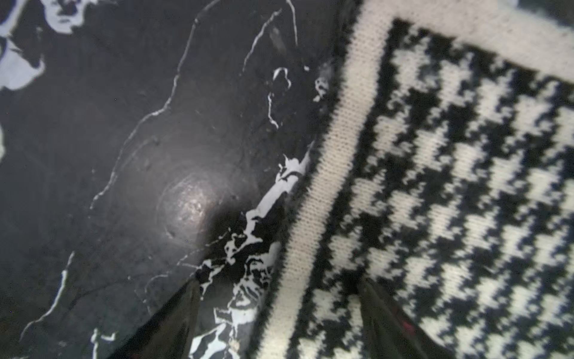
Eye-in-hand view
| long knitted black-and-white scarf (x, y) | (450,186) |
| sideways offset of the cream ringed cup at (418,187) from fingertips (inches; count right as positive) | not in view |
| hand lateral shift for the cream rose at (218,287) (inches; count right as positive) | not in this picture |
